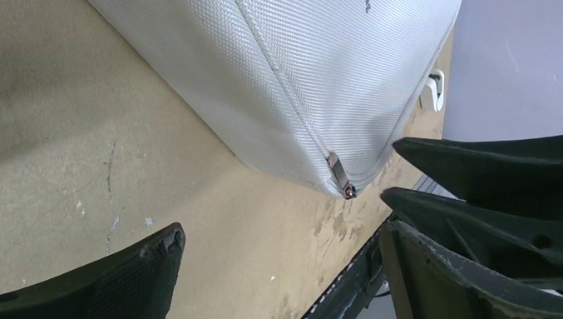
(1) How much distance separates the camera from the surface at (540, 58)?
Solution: The surface at (540, 58) lies at roughly 59.5 cm from the camera.
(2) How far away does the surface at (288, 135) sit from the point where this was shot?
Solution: The surface at (288, 135) has a depth from the camera of 19.4 cm.
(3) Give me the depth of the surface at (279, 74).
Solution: The distance from the camera to the surface at (279, 74) is 17.2 cm.
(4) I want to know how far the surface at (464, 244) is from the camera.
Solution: From where the picture was taken, the surface at (464, 244) is about 19.3 cm away.
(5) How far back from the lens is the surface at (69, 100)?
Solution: The estimated depth of the surface at (69, 100) from the camera is 18.3 cm.
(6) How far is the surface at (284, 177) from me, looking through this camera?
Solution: The surface at (284, 177) lies at roughly 24.5 cm from the camera.
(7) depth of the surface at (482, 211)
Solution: The camera's distance to the surface at (482, 211) comes out to 18.2 cm.
